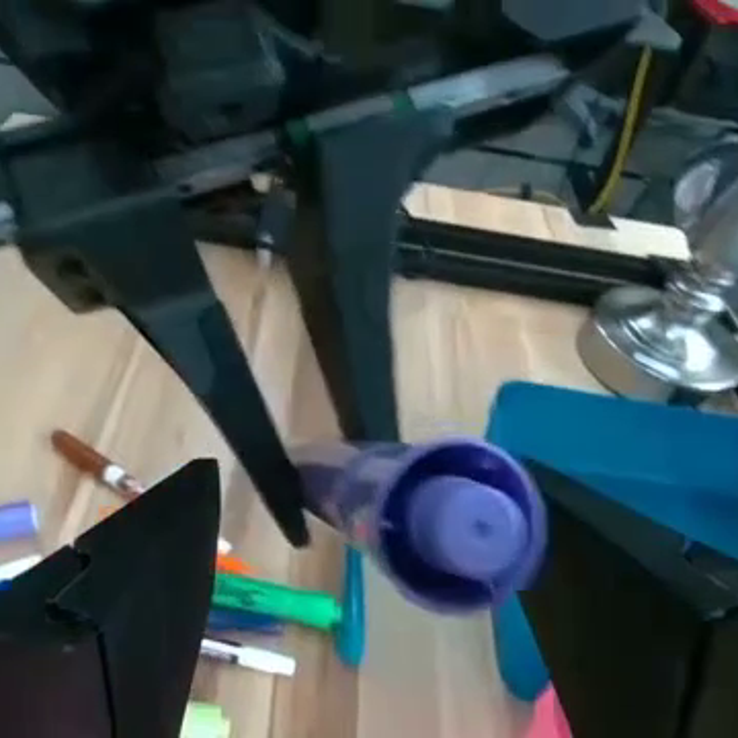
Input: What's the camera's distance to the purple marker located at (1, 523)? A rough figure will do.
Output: 36 centimetres.
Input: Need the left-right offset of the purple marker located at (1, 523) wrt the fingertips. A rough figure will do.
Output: Left by 18 centimetres.
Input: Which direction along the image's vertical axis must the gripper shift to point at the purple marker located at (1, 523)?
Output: Down.
